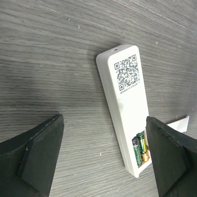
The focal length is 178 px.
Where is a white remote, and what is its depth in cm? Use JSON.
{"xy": [124, 102], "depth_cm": 16.3}
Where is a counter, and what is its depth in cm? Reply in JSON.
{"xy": [15, 49], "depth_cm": 11.9}
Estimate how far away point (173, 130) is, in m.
0.110
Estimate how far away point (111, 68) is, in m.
0.144
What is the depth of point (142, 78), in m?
0.168
